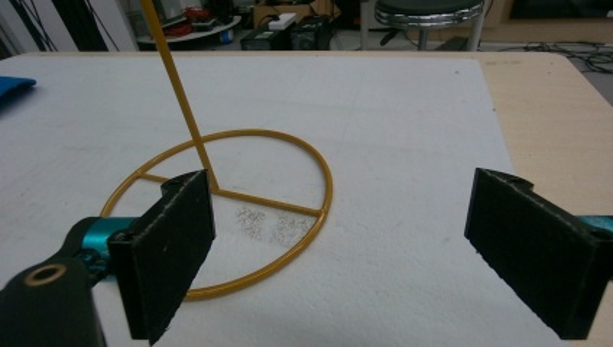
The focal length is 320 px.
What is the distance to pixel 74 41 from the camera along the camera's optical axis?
44.46 inches

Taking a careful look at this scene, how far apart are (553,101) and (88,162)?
1.449 feet

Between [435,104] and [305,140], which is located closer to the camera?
[305,140]

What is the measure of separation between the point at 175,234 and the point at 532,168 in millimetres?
261

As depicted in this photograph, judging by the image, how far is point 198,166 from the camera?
0.250 m

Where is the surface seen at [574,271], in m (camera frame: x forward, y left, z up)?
(0.063, -0.054, -0.020)

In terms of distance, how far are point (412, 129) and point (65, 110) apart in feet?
1.277

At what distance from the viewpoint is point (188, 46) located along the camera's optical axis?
2651mm

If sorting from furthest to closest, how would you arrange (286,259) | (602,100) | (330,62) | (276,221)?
(330,62) > (602,100) > (276,221) > (286,259)

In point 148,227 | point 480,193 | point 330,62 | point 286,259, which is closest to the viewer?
point 148,227

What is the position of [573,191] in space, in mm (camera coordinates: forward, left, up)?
(215, -184, -13)

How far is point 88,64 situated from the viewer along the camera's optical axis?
510 millimetres

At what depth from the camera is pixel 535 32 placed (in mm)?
2069

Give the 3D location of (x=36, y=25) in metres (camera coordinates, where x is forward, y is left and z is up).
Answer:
(0.999, 0.860, 0.473)

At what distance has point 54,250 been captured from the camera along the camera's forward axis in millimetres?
195

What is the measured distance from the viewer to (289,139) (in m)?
0.262

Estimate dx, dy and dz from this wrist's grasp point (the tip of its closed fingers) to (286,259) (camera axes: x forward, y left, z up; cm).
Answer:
(5.8, 1.9, -4.0)

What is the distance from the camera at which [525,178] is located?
22.9 cm

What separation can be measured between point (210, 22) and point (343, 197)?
9.460 ft

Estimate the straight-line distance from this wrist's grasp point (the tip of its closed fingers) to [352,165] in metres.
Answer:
0.122

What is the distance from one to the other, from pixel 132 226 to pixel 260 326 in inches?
3.93

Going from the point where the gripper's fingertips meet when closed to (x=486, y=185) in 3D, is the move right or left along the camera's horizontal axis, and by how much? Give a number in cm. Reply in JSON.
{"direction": "right", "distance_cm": 4.4}

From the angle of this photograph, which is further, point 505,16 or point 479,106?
point 505,16

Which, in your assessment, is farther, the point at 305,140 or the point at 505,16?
the point at 505,16

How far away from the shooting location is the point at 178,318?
0.152 meters

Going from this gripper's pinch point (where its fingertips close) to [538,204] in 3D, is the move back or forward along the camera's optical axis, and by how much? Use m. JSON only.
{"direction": "back", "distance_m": 0.039}

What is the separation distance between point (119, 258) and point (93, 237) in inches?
0.59
